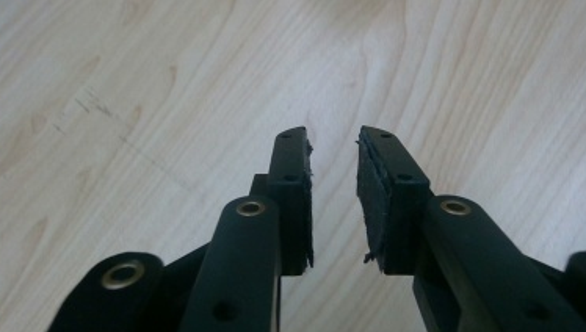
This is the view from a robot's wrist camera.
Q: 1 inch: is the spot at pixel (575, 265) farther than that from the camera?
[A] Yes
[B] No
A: A
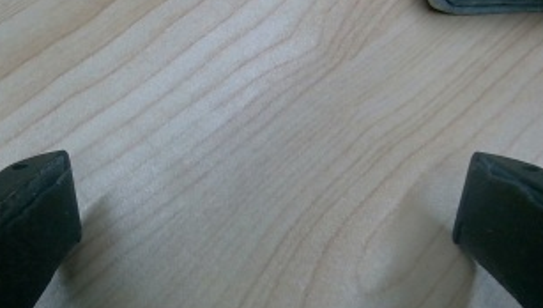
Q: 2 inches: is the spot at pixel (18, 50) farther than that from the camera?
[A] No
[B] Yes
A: B
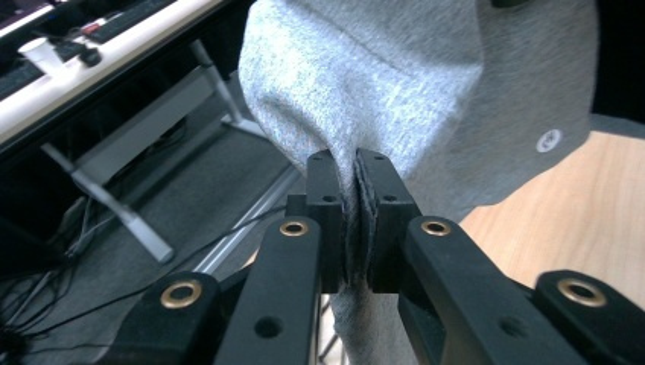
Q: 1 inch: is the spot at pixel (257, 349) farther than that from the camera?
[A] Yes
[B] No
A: A
